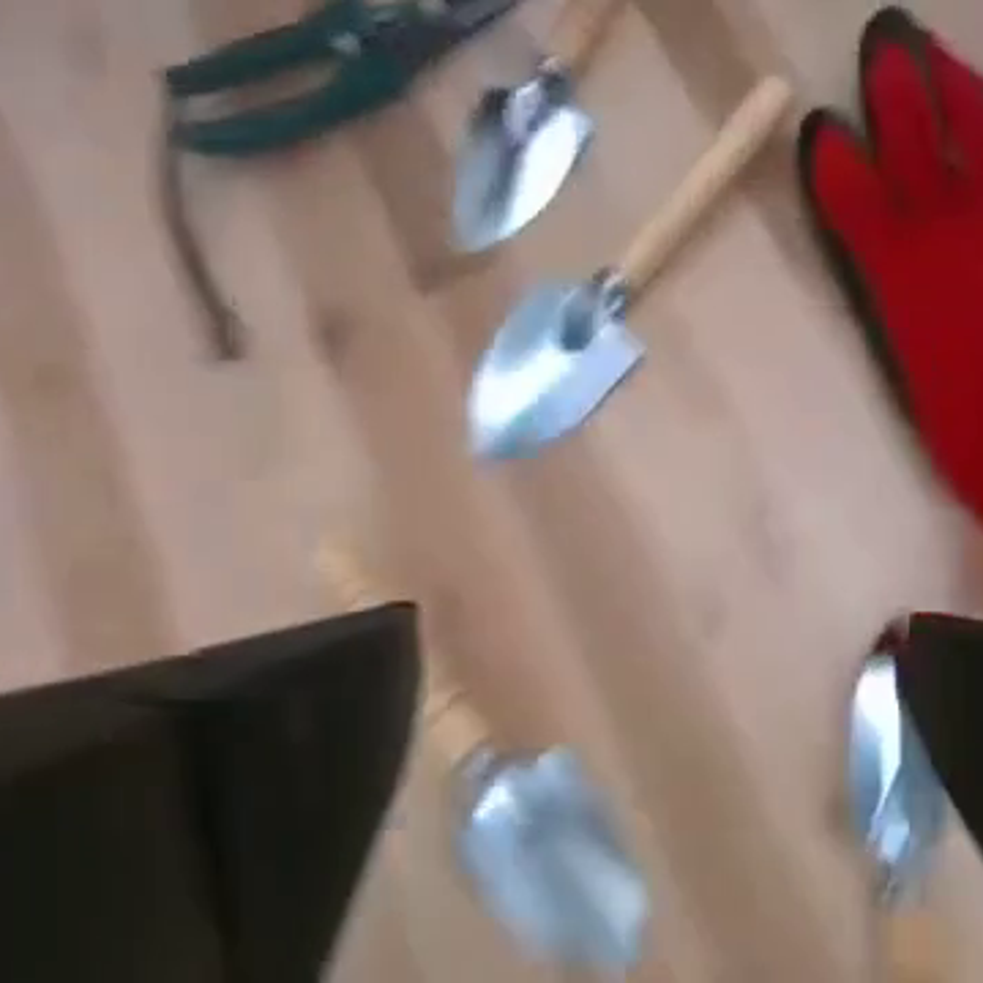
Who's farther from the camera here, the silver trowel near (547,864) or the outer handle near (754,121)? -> the outer handle
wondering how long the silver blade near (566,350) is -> 75 mm
